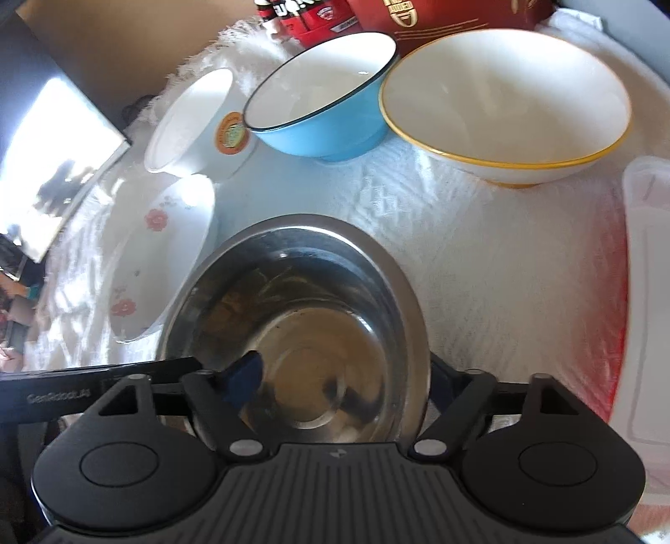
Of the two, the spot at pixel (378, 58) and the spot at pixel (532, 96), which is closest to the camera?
the spot at pixel (532, 96)
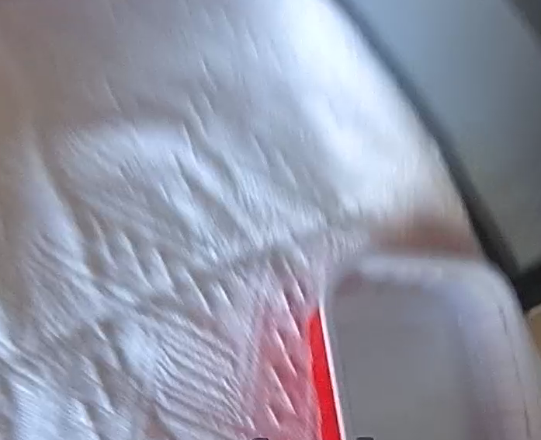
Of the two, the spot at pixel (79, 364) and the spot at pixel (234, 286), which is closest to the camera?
the spot at pixel (79, 364)
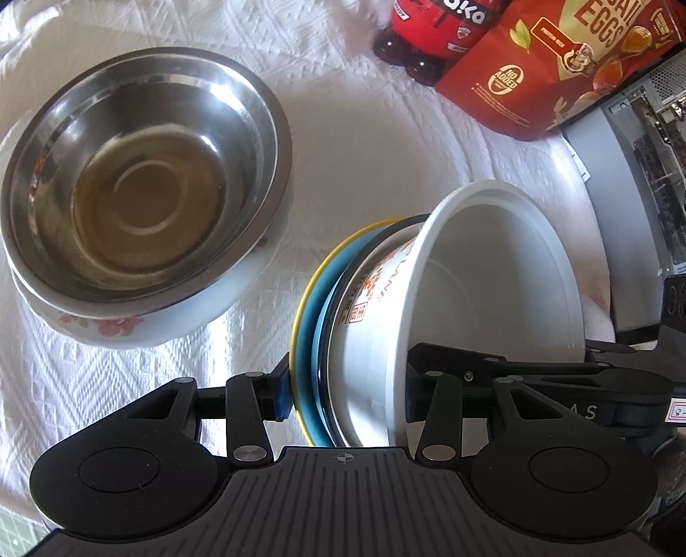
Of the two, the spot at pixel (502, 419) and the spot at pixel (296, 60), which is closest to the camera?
the spot at pixel (502, 419)
